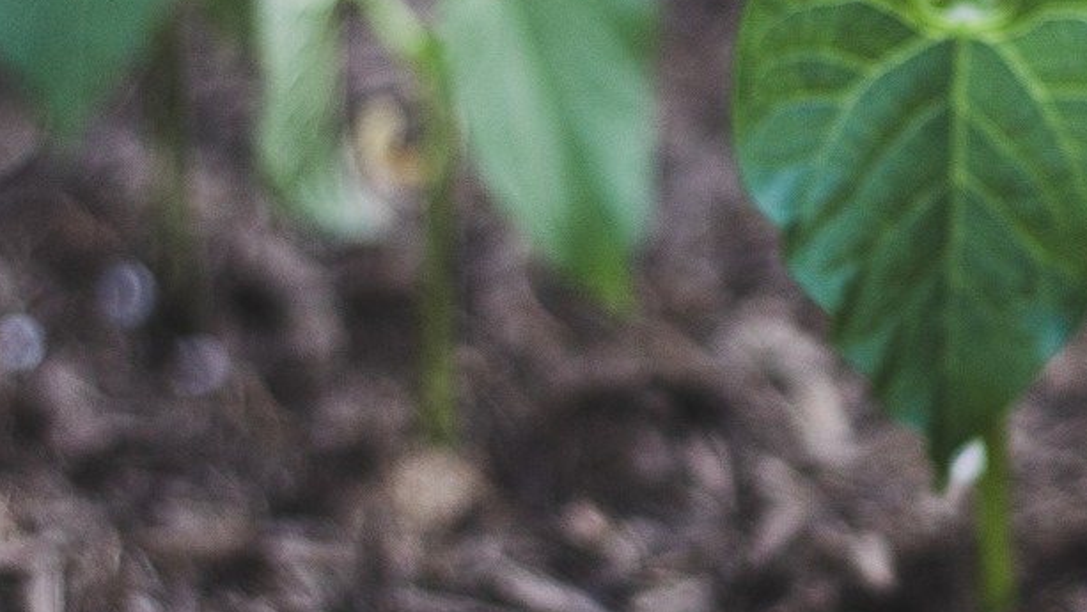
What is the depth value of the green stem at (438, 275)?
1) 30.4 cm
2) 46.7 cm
2
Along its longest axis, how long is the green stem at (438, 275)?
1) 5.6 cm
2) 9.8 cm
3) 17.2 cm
1
